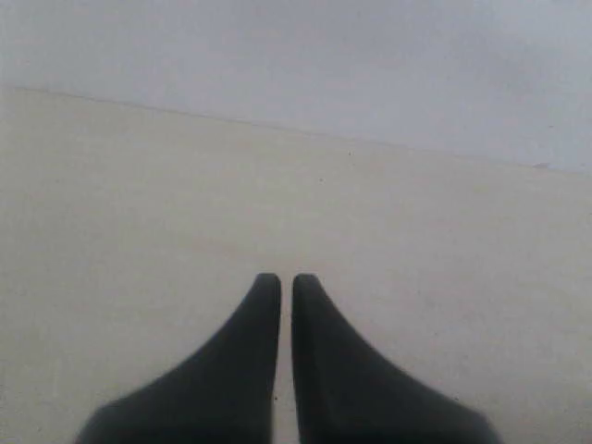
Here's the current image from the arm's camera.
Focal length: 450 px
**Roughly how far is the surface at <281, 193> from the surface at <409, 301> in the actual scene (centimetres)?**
roughly 19.6 cm

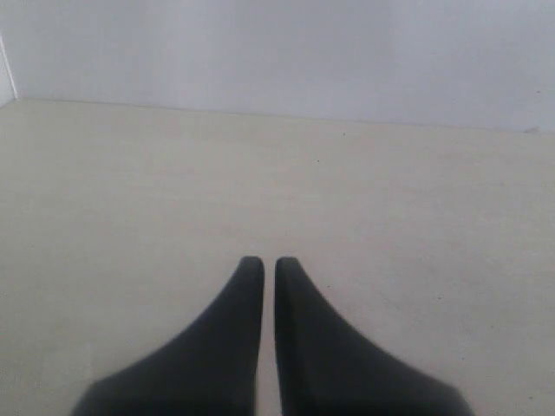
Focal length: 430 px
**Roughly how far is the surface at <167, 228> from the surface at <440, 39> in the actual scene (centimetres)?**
roughly 45.0 cm

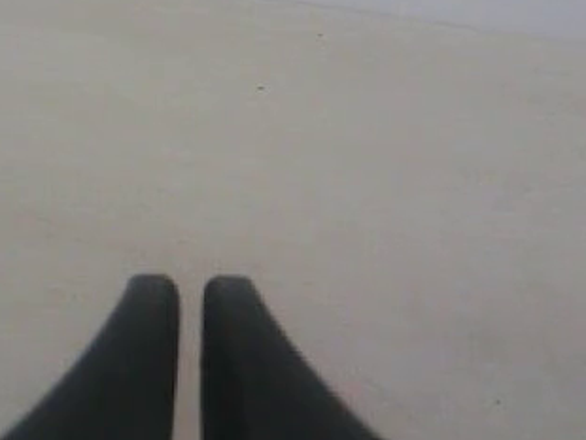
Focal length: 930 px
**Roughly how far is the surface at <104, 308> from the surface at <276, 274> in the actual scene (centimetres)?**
roughly 8.1 cm

